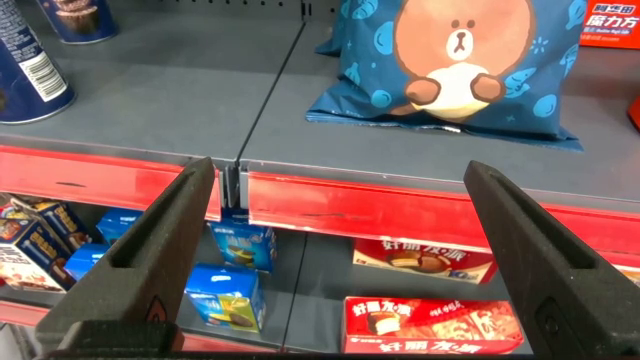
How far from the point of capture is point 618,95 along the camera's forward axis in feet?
0.996

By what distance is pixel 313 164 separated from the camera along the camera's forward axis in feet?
0.775

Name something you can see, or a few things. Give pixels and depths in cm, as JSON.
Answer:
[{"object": "bear chip bag", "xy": [455, 60], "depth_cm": 21.9}]

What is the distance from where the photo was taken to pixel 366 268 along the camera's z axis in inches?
24.84

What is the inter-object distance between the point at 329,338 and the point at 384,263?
17.0 centimetres

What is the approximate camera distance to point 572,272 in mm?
75

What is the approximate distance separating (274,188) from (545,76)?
202mm

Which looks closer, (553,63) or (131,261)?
(131,261)

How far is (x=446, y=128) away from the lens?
25.9cm

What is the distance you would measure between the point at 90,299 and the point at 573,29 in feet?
0.907

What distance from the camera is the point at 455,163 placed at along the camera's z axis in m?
0.236

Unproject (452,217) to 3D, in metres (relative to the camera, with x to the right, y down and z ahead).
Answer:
(0.094, 0.027, 0.229)

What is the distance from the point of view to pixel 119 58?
37.7 centimetres

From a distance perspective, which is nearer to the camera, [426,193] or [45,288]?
[426,193]

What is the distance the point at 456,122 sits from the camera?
0.808 ft

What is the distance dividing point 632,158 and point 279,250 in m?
0.542

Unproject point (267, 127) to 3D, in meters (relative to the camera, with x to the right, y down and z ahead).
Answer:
(-0.042, -0.043, 0.270)

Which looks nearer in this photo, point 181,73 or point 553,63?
point 553,63
